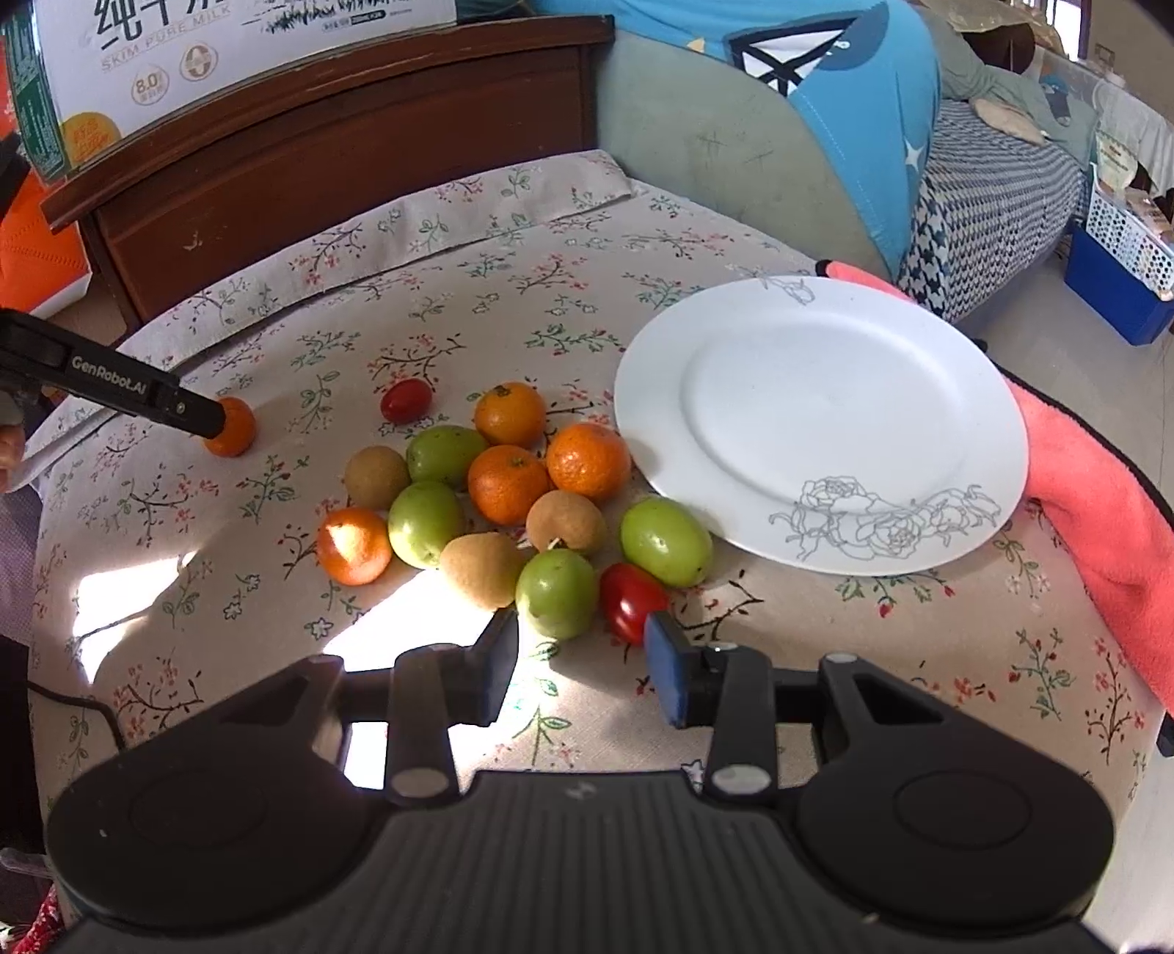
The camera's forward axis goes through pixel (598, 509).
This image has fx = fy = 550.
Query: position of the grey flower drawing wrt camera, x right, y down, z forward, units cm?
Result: 11.8, 1.5, 18.3
